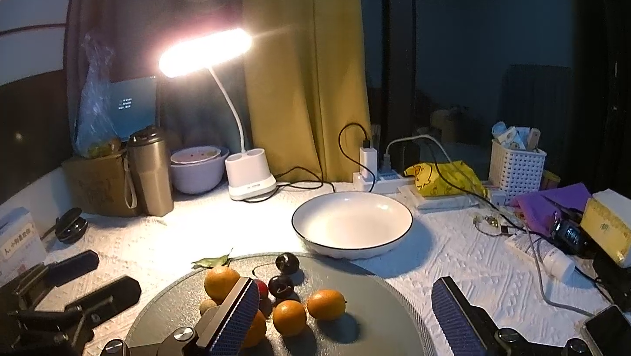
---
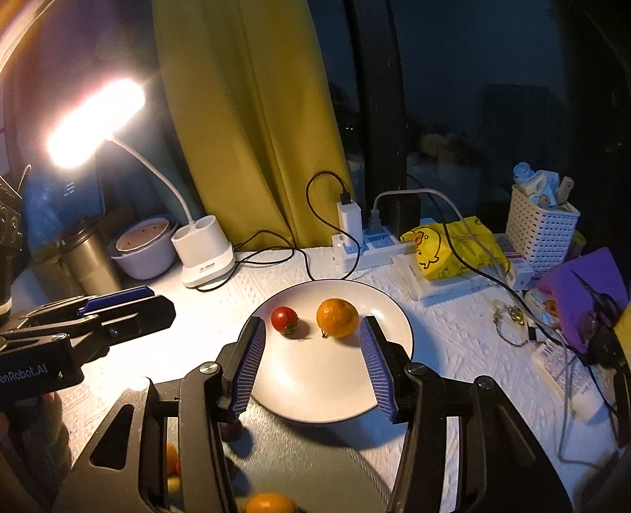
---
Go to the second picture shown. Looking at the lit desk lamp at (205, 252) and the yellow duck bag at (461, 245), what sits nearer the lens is the yellow duck bag.
